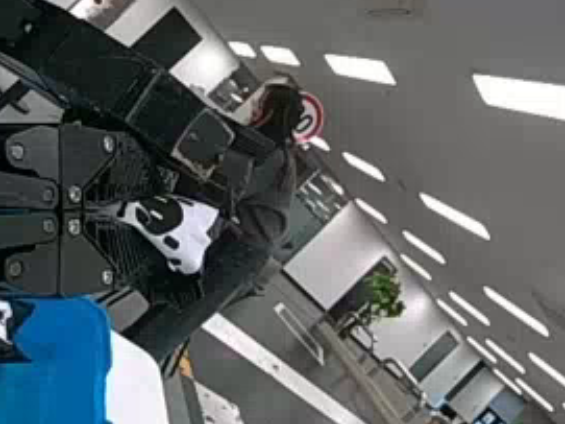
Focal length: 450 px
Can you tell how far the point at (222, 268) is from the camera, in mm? approx. 1682 mm
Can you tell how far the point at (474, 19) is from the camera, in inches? approx. 101.0 in
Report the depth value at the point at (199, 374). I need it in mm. approx. 2854 mm
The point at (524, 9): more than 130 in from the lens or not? no
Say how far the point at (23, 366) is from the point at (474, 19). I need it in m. approx. 2.795 m
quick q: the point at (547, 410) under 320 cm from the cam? no
